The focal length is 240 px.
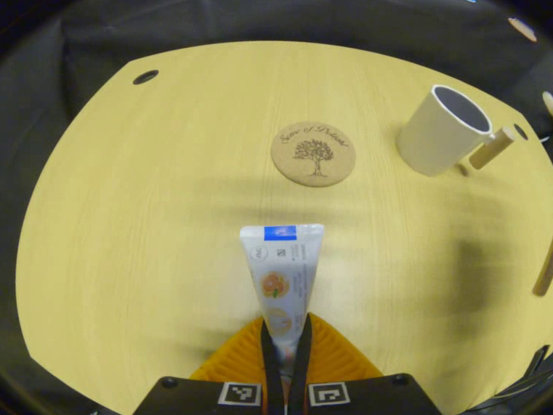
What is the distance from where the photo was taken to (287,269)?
9.6 centimetres

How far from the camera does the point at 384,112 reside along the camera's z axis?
0.33 metres

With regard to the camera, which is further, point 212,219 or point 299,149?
point 299,149

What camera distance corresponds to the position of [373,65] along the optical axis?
0.39 meters

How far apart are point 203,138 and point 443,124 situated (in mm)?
308

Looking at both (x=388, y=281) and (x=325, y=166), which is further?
(x=325, y=166)

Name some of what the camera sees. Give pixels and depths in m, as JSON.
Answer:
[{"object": "round coaster", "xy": [313, 153], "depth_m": 0.288}, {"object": "pale wooden desktop", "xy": [149, 248], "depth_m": 0.238}]

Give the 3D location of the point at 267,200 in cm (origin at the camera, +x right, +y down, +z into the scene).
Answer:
(-1.0, -0.9, 26.2)

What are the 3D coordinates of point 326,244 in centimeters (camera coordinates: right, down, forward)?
(5.4, 4.6, 24.3)

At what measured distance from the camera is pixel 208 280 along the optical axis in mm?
226

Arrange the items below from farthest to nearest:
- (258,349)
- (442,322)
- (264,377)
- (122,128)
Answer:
(122,128) > (442,322) > (258,349) > (264,377)

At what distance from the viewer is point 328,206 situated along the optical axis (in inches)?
10.24

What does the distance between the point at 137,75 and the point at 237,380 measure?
0.64 meters

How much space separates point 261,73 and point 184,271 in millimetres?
391

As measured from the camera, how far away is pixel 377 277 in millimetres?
228

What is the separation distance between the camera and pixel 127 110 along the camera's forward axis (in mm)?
337

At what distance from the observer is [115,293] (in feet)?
0.71

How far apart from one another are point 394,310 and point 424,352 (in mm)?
88
